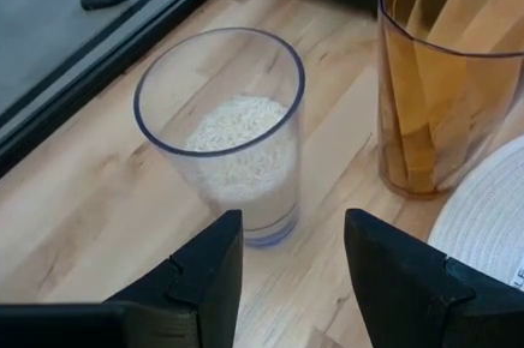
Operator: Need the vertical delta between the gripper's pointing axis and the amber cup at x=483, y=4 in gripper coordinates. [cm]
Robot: up: 6.4 cm
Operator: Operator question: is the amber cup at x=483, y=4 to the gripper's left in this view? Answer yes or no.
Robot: no
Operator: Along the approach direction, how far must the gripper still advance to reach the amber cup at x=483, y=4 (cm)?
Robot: 14.6 cm
